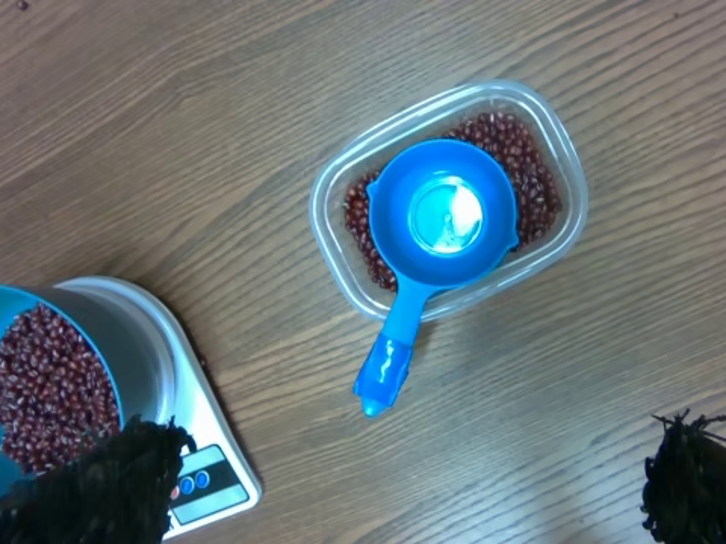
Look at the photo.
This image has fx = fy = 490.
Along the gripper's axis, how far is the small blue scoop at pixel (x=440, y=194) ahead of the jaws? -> 0.235 meters
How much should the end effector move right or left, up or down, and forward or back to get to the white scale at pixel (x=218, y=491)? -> Left 0.162 meters, then down 0.251 meters, then forward 0.206 meters
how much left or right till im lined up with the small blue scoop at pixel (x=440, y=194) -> Right 0.011 meters
